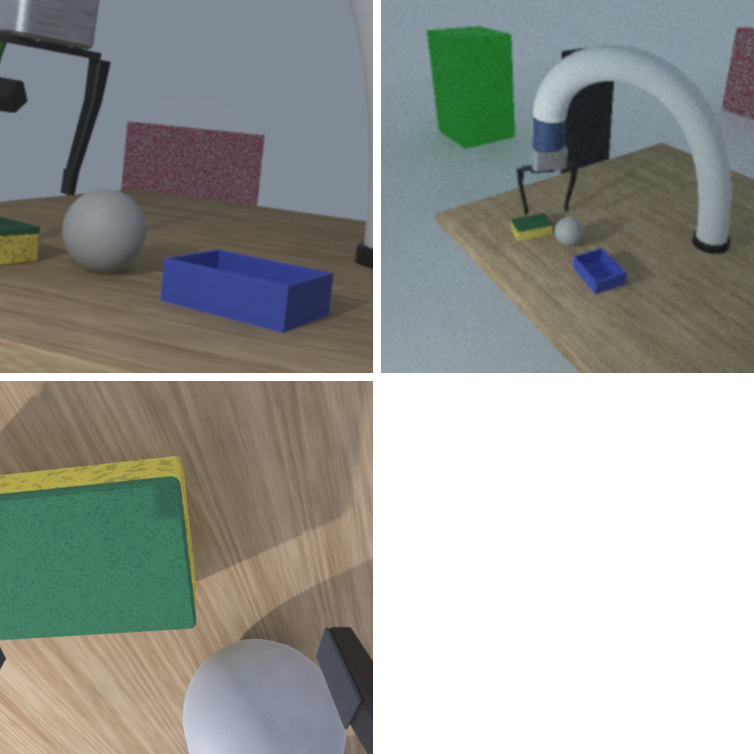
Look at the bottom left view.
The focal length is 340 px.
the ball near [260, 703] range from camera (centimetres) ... 12
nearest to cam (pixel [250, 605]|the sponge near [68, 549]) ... sponge near [68, 549]
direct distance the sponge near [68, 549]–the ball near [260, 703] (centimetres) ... 9
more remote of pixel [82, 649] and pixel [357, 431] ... pixel [82, 649]
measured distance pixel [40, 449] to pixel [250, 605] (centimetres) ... 11
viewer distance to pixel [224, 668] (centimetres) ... 14
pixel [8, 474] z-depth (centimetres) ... 13
